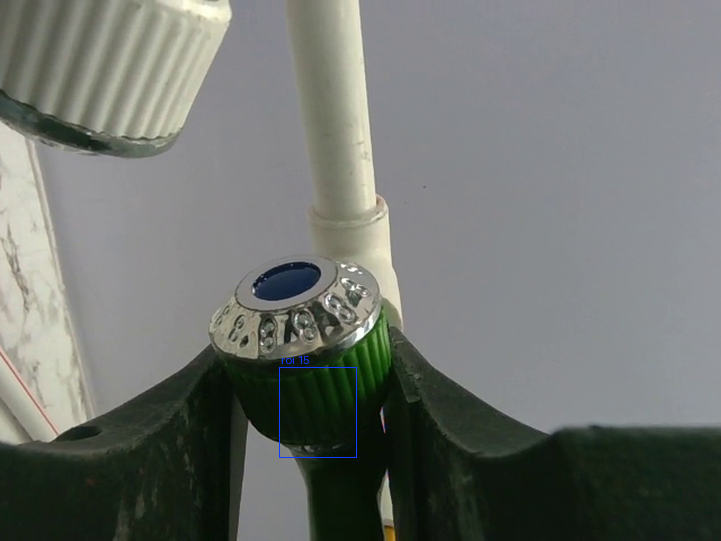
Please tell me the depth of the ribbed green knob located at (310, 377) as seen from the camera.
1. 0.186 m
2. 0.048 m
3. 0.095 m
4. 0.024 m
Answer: 3
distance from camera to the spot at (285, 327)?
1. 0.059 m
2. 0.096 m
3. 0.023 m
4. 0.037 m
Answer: 2
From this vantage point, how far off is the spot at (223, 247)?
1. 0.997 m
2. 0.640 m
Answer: 2
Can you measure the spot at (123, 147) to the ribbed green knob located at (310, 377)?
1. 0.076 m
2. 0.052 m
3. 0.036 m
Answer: 2
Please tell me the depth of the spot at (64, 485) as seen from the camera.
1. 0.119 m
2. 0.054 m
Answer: 2
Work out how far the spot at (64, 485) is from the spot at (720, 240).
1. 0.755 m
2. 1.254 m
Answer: 1
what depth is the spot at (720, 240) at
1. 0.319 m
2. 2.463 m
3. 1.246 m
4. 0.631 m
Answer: 4
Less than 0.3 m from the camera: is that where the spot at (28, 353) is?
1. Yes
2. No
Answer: 2
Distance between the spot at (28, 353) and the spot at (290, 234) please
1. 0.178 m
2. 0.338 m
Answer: 2
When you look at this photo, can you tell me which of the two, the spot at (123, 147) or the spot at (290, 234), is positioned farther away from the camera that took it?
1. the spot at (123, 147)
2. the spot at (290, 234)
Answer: 2
